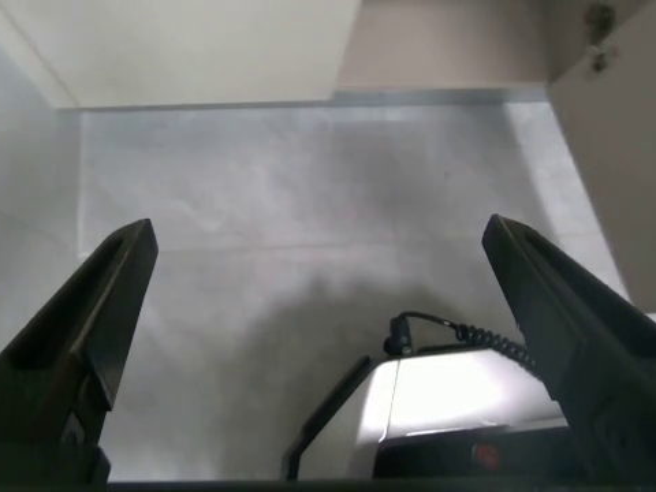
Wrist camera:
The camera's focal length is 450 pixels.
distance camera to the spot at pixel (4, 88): 20.7 in
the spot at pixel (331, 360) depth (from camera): 30.6 in
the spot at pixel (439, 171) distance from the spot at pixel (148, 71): 21.3 in
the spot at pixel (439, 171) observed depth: 34.4 in
